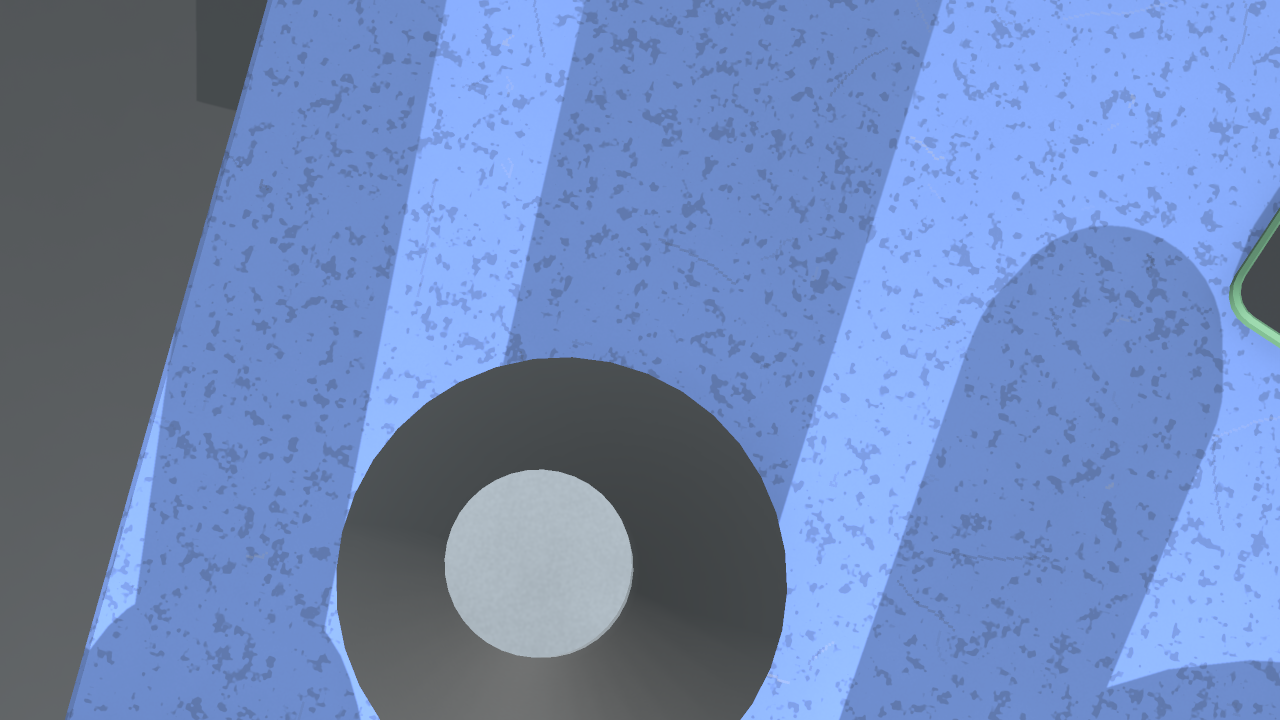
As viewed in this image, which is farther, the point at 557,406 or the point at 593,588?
the point at 557,406

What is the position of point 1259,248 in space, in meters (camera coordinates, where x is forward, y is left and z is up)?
(0.669, -0.186, 0.033)

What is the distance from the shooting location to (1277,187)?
2.229ft

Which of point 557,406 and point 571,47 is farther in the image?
point 571,47

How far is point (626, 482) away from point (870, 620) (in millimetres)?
285

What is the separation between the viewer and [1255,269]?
66.8 centimetres

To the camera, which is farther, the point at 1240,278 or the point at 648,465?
the point at 1240,278

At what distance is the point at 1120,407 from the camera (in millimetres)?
671

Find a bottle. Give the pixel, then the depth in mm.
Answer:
(561, 555), 357 mm

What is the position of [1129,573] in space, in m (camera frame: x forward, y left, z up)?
(0.664, -0.146, -0.064)

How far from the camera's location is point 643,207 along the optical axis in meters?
0.681

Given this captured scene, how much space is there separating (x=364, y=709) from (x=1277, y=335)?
294 millimetres

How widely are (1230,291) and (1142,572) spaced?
89 millimetres

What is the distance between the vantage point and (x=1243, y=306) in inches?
26.24

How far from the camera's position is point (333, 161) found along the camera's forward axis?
68.4cm

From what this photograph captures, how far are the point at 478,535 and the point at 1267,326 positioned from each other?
1.236 ft

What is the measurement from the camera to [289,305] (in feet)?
2.225

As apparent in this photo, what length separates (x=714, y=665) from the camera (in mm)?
413
